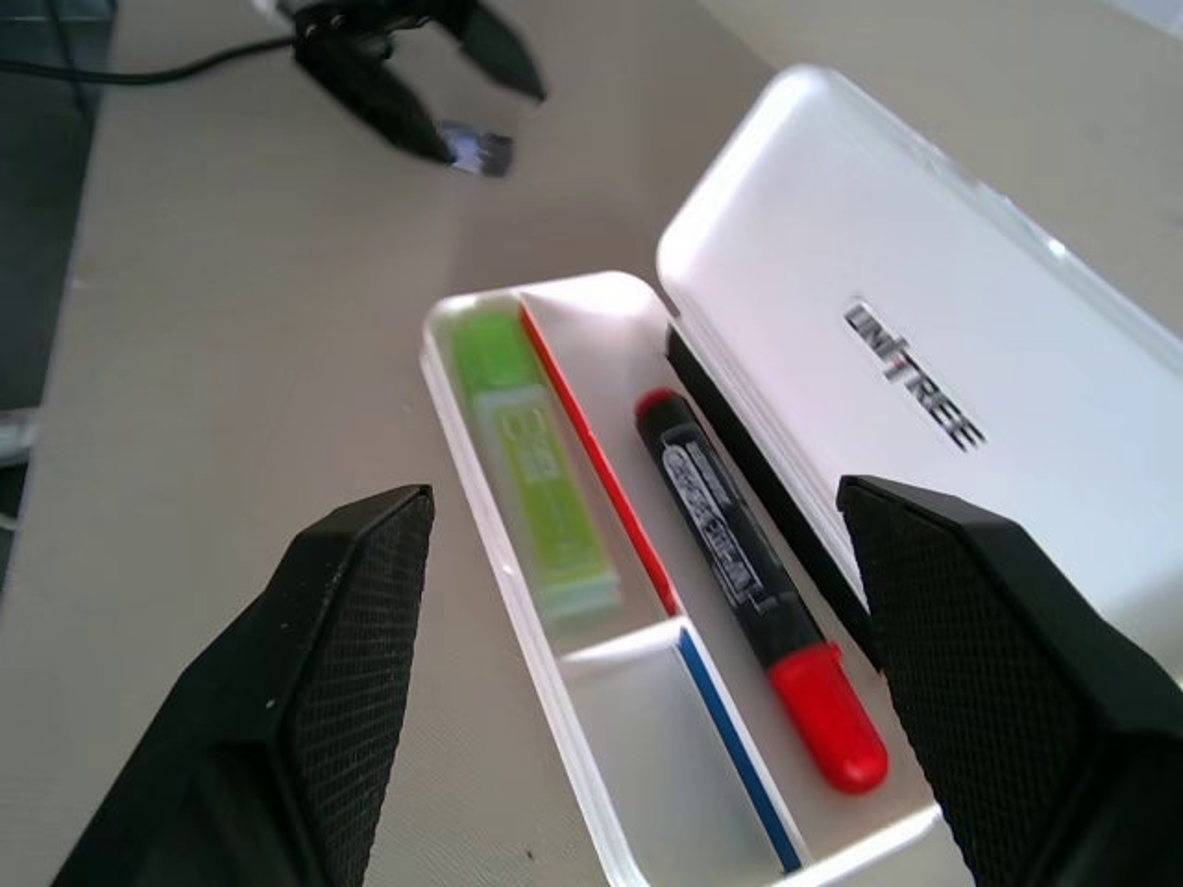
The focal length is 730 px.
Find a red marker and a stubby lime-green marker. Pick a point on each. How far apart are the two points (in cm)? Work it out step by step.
Red marker: at (803, 664), depth ~ 18.1 cm
Stubby lime-green marker: at (573, 581), depth ~ 19.3 cm
Offset across the image ~ 6.0 cm
Depth offset = 19.3 - 18.1 = 1.2 cm
Straight-line distance = sqrt(offset across the image**2 + depth offset**2) = sqrt(6.0**2 + 1.2**2) = 6.1 cm
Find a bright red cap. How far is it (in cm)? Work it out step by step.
Location: (843, 743)
Edges: (800, 737), (862, 706)
Size in the image = sqrt((862 - 800)**2 + (737 - 706)**2) = 69 px
Physical size ~ 1.7 cm
Depth = focal length * physical size / size in the image = 730 * 1.7 / 69 = 18.0 cm
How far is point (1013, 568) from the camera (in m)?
0.07
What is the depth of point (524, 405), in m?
0.23
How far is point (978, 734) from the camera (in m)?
0.07
